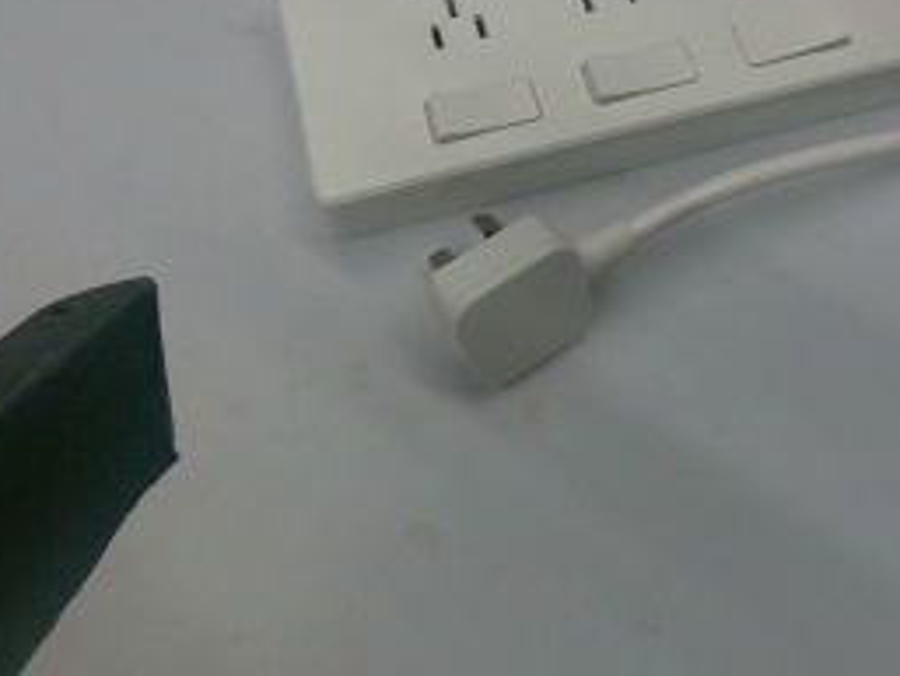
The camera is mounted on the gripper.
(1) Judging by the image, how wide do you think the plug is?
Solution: 35 millimetres
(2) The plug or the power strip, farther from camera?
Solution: the power strip
